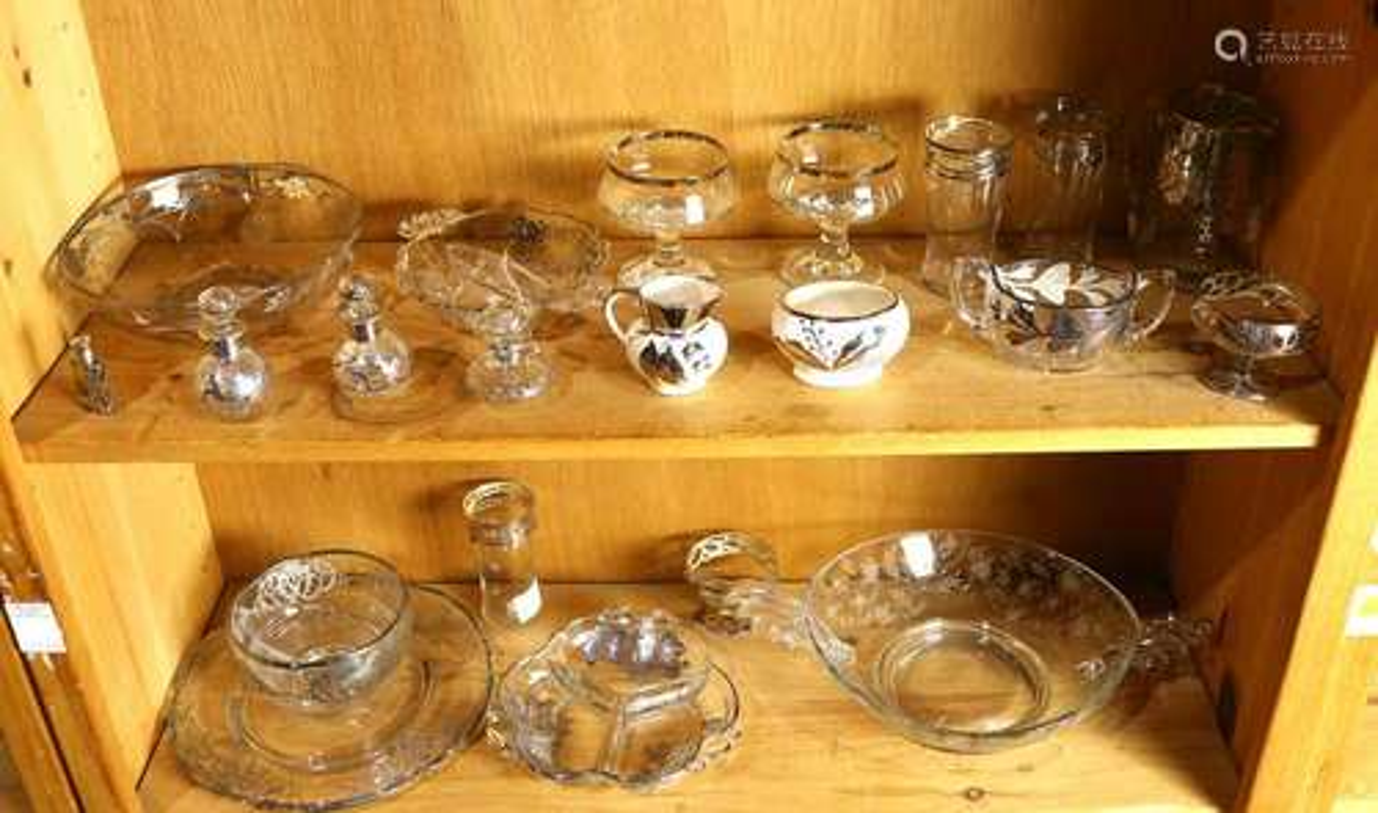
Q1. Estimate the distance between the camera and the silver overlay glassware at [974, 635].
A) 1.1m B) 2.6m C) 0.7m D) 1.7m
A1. D

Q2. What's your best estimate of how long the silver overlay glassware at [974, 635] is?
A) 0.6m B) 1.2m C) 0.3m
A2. C

